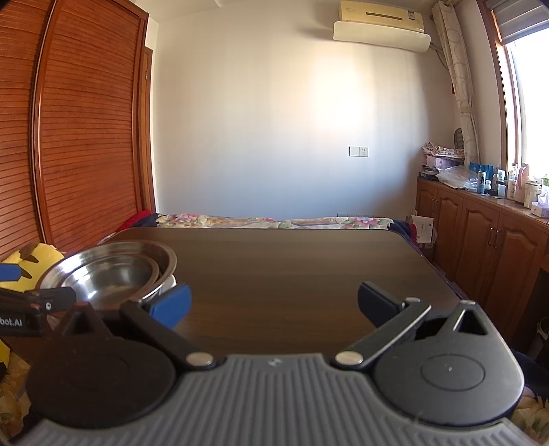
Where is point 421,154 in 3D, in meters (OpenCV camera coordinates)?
(1.231, -0.610, 1.846)

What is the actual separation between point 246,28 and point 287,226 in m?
1.814

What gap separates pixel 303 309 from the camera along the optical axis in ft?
0.866

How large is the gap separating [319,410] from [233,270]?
0.324 meters

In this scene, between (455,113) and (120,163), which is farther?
(455,113)

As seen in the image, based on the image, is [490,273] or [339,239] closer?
[339,239]

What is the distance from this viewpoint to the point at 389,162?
1.914m

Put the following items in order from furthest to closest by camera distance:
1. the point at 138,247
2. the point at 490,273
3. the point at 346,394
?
the point at 490,273 → the point at 138,247 → the point at 346,394

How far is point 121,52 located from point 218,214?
158.2 cm

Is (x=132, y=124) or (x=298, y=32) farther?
(x=298, y=32)

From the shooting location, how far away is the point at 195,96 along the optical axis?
1.915m

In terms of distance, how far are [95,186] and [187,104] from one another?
1373mm

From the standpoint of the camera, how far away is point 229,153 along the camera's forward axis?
2038mm

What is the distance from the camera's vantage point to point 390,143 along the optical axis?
1.866 m

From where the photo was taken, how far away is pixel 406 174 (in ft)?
6.282

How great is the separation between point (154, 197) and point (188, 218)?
102.5 centimetres

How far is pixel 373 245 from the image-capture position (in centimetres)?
42.9

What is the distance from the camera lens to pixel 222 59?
5.896 ft

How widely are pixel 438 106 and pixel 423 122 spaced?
0.240m

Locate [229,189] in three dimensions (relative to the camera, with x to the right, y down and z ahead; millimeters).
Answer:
(-431, -315, 2126)

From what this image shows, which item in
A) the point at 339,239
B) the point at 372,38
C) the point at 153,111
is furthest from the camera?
the point at 153,111

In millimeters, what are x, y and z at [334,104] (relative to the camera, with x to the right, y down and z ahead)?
(449, -988, 1837)

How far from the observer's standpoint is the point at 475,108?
4.290 ft
